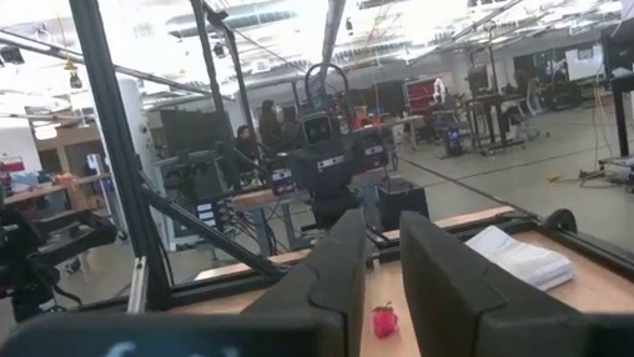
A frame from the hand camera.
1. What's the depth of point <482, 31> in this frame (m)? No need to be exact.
About 4.6 metres.
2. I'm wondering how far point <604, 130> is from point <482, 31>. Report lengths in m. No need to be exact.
About 1.8 metres.
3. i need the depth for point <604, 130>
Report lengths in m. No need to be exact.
About 4.3 metres.
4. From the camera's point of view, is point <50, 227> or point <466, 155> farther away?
Point <466, 155>.
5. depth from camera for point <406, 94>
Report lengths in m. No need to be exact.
About 4.8 metres.
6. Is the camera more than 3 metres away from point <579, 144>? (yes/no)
Yes.
